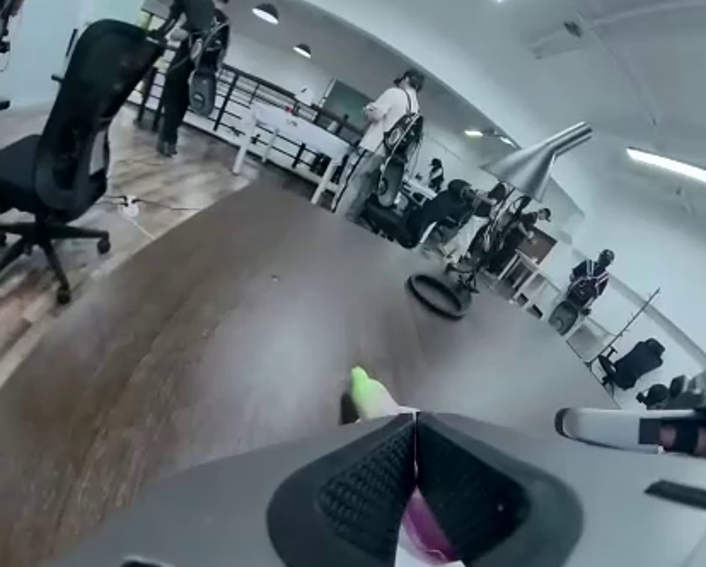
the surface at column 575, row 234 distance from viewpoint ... 3.70 m
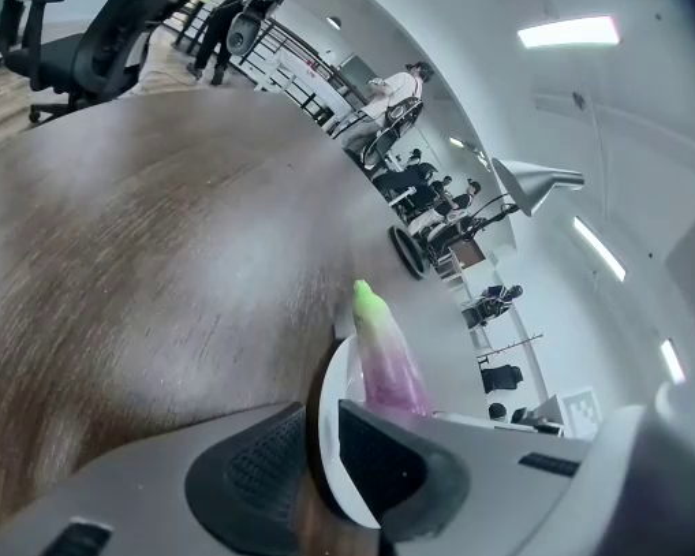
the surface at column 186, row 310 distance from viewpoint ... 0.08 m
